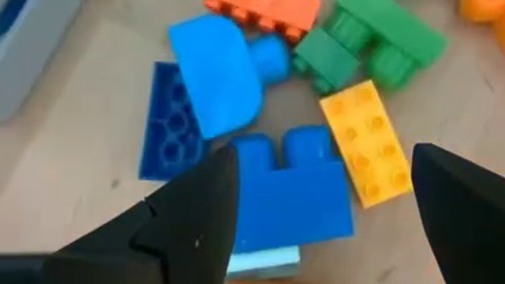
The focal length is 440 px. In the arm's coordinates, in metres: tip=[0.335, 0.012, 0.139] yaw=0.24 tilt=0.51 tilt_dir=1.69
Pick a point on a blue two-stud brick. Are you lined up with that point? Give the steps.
Blue two-stud brick: at (282, 189)
Spot straight below the gripper: (289, 155)
Error right in the image ≈ -0.004 m
Error up in the image ≈ -0.017 m
Image right, in the arm's axes = (cos(yaw), sin(yaw)) = (cos(0.24), sin(0.24)) = (0.971, 0.238)
Image up, in the arm's axes = (-sin(yaw), cos(yaw)) = (-0.238, 0.971)
Move = error right × image right + error up × image up = -0.004 × (0.971, 0.238) + (-0.017) × (-0.238, 0.971) = (0.000, -0.017) m
Goal = tip + move = (0.335, 0.012) + (0.000, -0.017) = (0.335, -0.005) m
Length of the move = √(0.000² + (-0.017)²) = 0.017 m
Lined up (within 0.02 m)? 0.017 < 0.02, so yes
